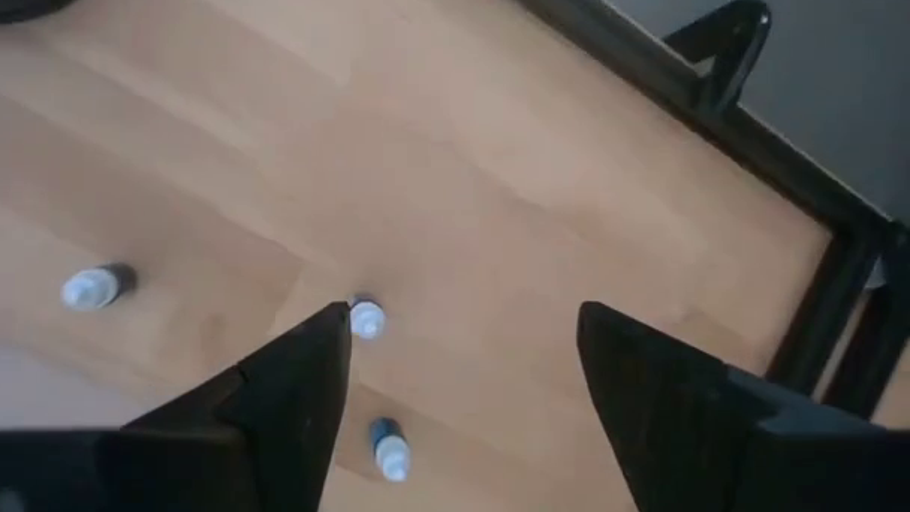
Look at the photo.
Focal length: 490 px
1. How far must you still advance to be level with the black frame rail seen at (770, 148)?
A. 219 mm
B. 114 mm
A
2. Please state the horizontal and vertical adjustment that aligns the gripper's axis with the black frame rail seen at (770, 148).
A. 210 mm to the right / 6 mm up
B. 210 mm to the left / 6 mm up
A
